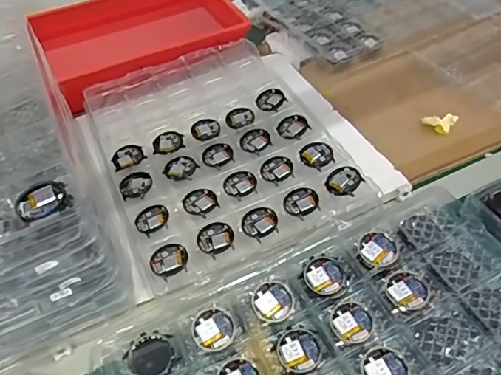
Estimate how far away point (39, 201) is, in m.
0.427
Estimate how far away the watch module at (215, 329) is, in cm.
48.8
